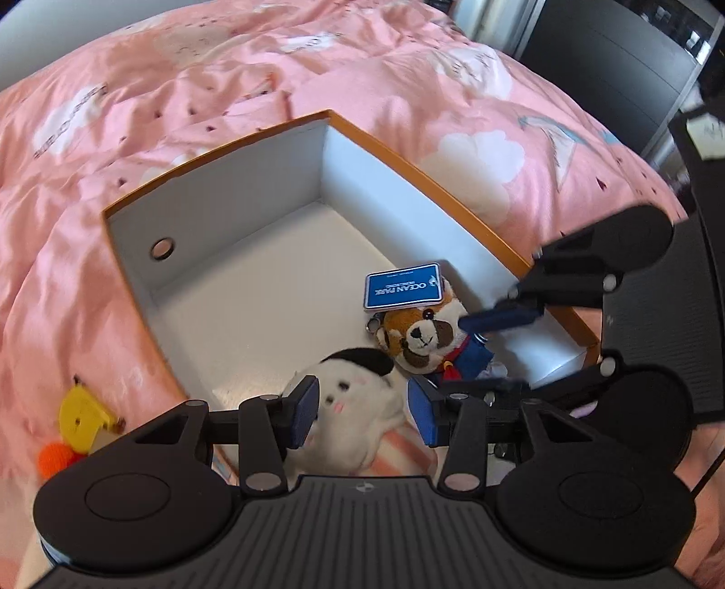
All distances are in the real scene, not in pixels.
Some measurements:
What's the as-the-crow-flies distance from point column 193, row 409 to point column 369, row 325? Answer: 18.6 cm
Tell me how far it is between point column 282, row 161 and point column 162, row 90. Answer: 31.9 cm
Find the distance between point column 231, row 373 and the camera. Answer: 24.3 cm
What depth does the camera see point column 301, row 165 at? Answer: 27.6 cm
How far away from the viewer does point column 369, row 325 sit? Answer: 26.5 cm
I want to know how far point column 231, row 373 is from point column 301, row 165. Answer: 18.3 cm
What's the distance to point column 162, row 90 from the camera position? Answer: 36.0 cm
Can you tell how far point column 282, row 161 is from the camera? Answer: 25.7 cm
